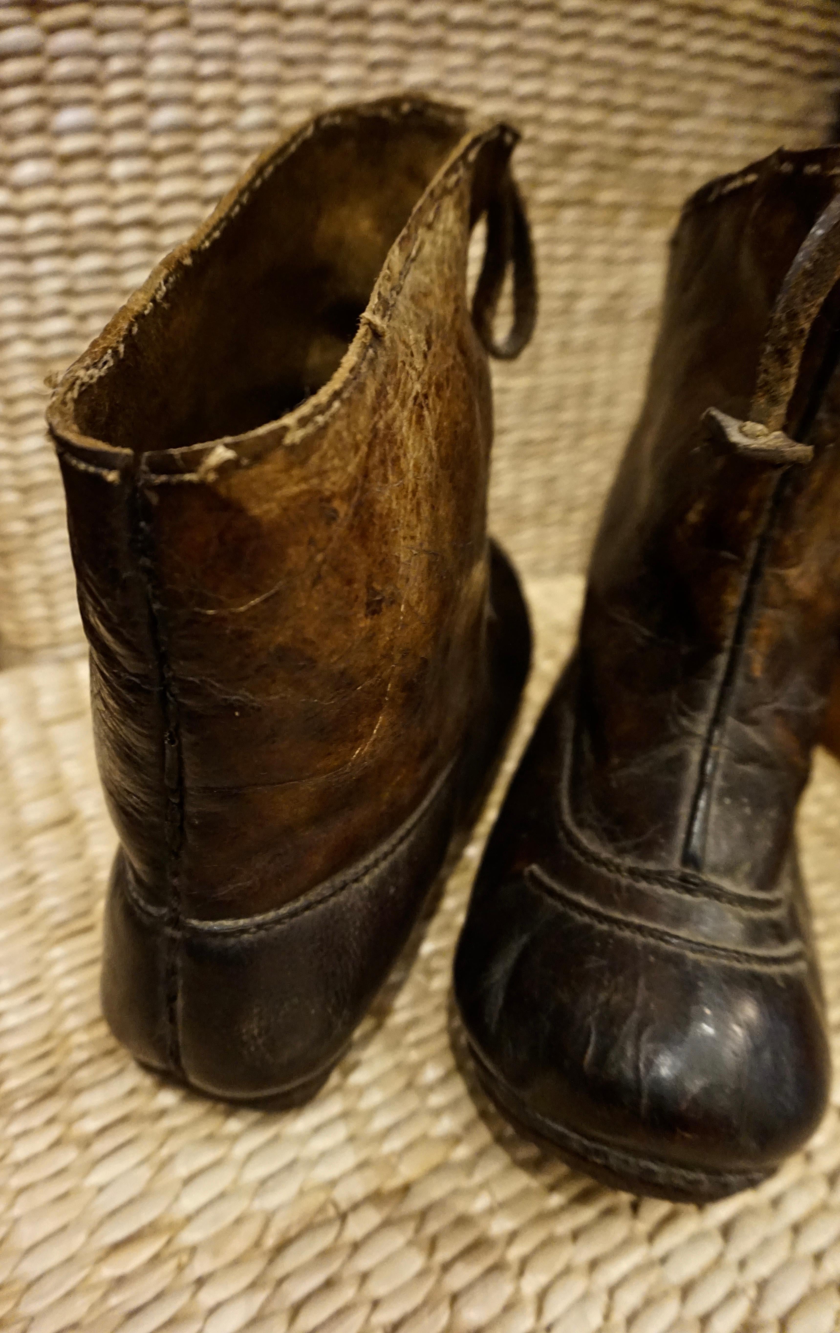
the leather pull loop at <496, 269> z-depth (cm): 26.9
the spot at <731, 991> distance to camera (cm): 20.7
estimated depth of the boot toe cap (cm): 20.2
